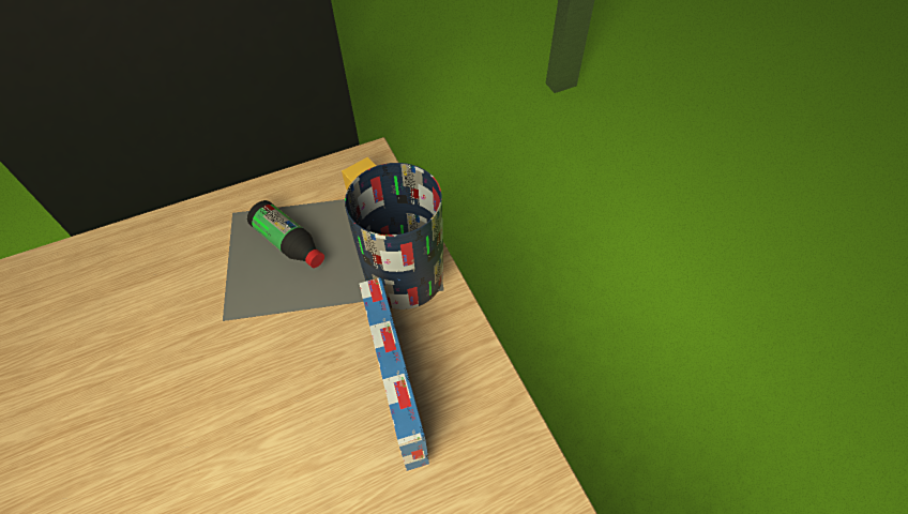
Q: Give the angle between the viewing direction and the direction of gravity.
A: ~35 degrees
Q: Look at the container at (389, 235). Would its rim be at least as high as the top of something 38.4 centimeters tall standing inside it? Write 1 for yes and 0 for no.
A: 0
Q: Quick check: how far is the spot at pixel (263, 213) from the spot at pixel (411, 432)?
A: ~49.8 centimeters
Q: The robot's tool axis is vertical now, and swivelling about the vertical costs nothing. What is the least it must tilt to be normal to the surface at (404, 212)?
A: ~89 degrees
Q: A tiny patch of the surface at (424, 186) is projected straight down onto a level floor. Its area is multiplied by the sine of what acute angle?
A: ~0 degrees
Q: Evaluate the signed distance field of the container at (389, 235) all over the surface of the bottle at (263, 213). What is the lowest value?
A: ~7.2 centimeters
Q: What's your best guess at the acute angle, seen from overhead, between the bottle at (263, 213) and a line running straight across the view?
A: ~41 degrees
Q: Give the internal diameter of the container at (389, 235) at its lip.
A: ~13.5 centimeters
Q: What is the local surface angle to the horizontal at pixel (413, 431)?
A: ~0 degrees
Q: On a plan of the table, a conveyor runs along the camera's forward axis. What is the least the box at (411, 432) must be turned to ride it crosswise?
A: ~73 degrees
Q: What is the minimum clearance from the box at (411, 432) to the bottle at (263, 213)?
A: ~14.2 centimeters
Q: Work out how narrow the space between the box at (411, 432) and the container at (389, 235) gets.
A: ~1.8 centimeters
